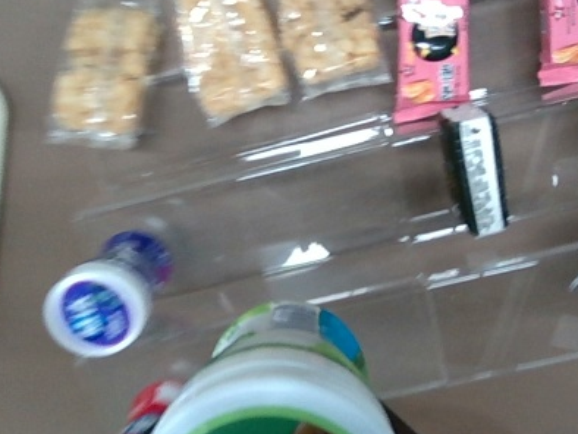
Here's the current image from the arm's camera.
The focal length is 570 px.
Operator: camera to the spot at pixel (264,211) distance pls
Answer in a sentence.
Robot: The spot at pixel (264,211) appears at a camera distance of 49.2 centimeters.
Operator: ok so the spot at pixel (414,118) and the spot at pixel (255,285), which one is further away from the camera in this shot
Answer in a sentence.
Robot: Seen from the camera, of the spot at pixel (414,118) and the spot at pixel (255,285) the further one is the spot at pixel (255,285).
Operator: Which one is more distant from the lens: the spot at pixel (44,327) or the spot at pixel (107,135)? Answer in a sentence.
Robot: In terms of distance to the camera, between the spot at pixel (44,327) and the spot at pixel (107,135) the larger belongs to the spot at pixel (44,327).
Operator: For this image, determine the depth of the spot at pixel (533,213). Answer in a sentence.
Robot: Seen from the camera, the spot at pixel (533,213) lies at a depth of 47.3 centimeters.
